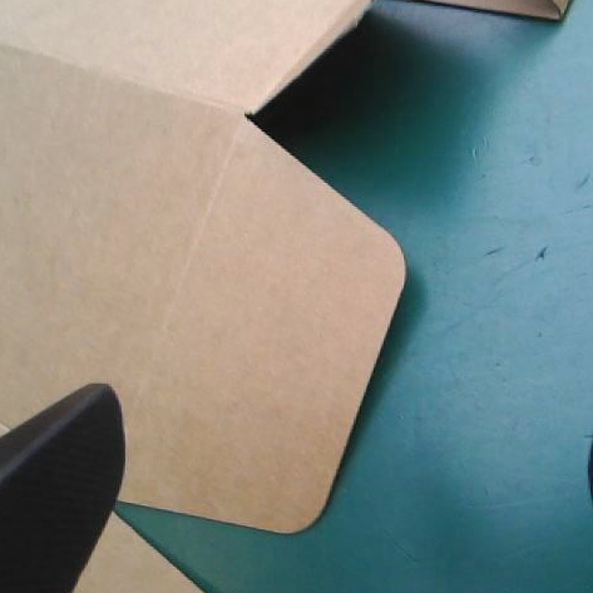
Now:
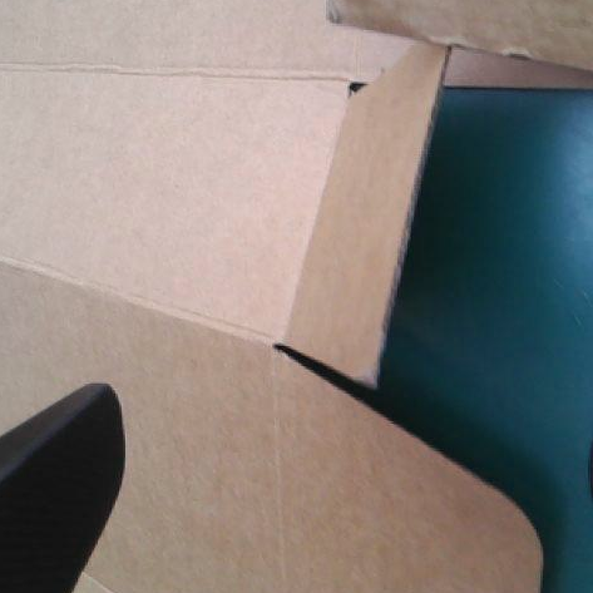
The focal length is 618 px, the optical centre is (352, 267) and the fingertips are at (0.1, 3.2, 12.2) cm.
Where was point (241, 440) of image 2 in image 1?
[178, 198]
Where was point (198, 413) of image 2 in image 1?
[147, 175]
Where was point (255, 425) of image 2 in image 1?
[199, 182]
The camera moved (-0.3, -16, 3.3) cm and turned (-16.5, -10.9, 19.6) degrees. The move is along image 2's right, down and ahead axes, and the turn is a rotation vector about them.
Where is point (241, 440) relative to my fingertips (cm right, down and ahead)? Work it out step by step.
Same point in image 1: (178, 198)
Lens distortion: small
Corrected for the turn = (178, 198) rotated by (16.5, 10.9, -19.6) degrees = (248, 62)
Parallax in y = 62 - 440 = -378 px
Pixels from centre = 62 - 267 = -205 px
Depth = (focal length * move down - pixels from centre * move ahead) / parallax = (618 * (-16) - (-205) * 3.3) / (-378) = (-9888 - (-676.5)) / (-378) = -9211.5 / (-378) = 24.4 cm
Right of the camera = (x - centre x) * depth / focal length = (241 - 352) * 24.4 / 618 = -4.4 cm
Down from the camera = (y - centre y) * depth / focal length = (440 - 267) * 24.4 / 618 = 6.8 cm
Offset = (right, down, depth) - fingertips = (-4.4, 6.8, 24.4) - (0.1, 3.2, 12.2) = (-4.5, 3.6, 12.2) cm
Is that point where the fingertips would close? no
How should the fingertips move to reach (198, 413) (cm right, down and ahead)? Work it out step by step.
Same point in image 1: (147, 175)
Lens distortion: small
Corrected for the turn = (147, 175) rotated by (16.5, 10.9, -19.6) degrees = (210, 51)
Parallax in y = 51 - 413 = -362 px
Pixels from centre = 51 - 267 = -216 px
Depth = (focal length * move down - pixels from centre * move ahead) / parallax = (618 * (-16) - (-216) * 3.3) / (-362) = (-9888 - (-712.8)) / (-362) = -9175.2 / (-362) = 25.3 cm
Right of the camera = (x - centre x) * depth / focal length = (198 - 352) * 25.3 / 618 = -6.3 cm
Down from the camera = (y - centre y) * depth / focal length = (413 - 267) * 25.3 / 618 = 6.0 cm
Offset = (right, down, depth) - fingertips = (-6.3, 6.0, 25.3) - (0.1, 3.2, 12.2) = (-6.4, 2.8, 13.1) cm
Is that point where the fingertips would close? no
